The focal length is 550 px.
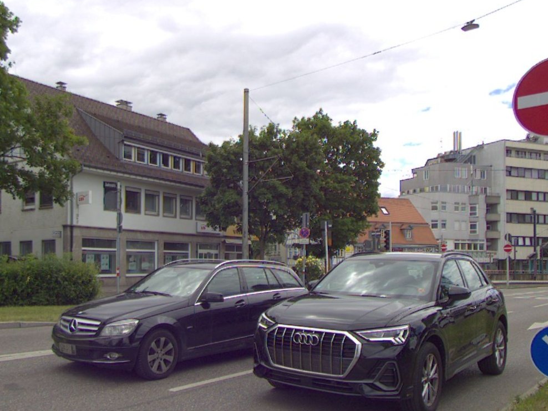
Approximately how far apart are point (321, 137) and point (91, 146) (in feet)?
48.8

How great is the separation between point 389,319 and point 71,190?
2132 cm

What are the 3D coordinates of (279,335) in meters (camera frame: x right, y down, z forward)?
(0.05, 1.26, 5.49)

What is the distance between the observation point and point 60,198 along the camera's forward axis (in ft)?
80.0

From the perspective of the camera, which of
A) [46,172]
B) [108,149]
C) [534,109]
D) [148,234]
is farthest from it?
[148,234]

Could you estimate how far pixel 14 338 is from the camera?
883cm

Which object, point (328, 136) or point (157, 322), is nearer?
point (157, 322)

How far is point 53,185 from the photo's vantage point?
75.9 feet

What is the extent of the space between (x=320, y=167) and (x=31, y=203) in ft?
59.3

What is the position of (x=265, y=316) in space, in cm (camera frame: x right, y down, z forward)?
(-9, 115, 585)

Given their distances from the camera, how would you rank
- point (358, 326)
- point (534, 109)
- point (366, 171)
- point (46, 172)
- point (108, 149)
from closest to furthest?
1. point (534, 109)
2. point (358, 326)
3. point (46, 172)
4. point (108, 149)
5. point (366, 171)

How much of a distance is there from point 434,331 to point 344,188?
3613 cm

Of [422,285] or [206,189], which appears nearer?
[422,285]

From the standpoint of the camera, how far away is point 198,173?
37651mm

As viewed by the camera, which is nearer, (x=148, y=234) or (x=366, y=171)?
(x=148, y=234)

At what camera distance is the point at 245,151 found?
3105 cm

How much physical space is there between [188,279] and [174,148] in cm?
2819

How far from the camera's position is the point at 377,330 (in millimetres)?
5011

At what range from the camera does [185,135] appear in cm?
4218

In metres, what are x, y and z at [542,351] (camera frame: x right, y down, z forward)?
(2.02, 1.08, 4.37)

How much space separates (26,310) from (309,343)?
9485 millimetres

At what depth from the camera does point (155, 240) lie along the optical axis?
34.1 m

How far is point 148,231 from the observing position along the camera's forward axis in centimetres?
3333
